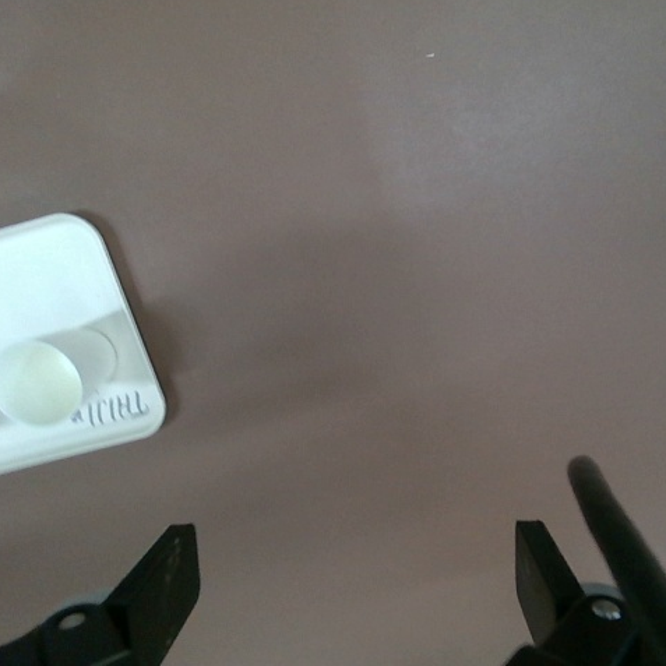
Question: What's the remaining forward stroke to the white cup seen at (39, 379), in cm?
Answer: The white cup seen at (39, 379) is 31.0 cm ahead.

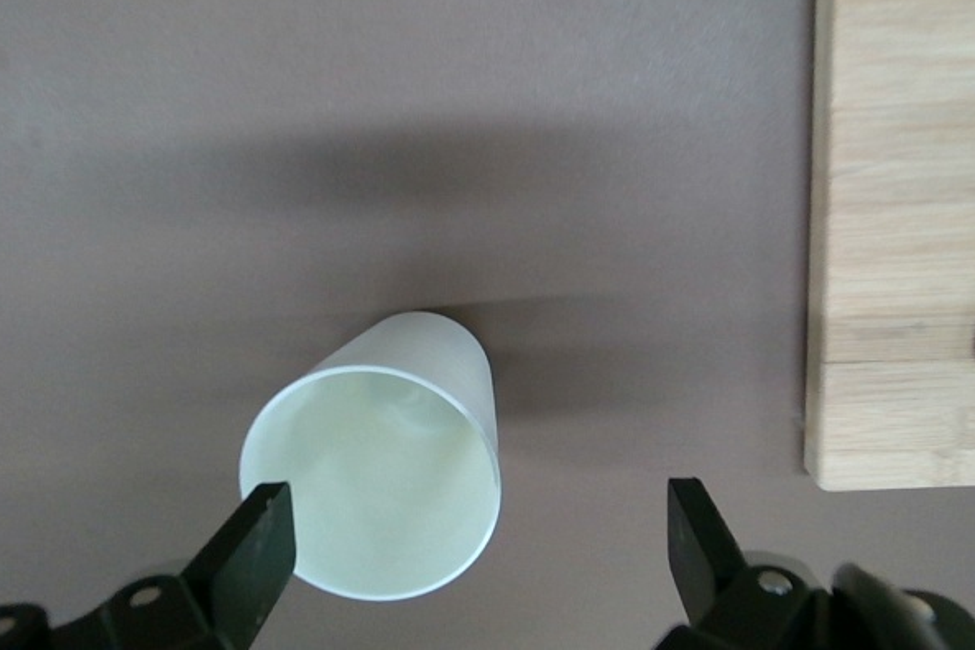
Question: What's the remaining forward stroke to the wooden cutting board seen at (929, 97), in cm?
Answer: The wooden cutting board seen at (929, 97) is 6.2 cm ahead.

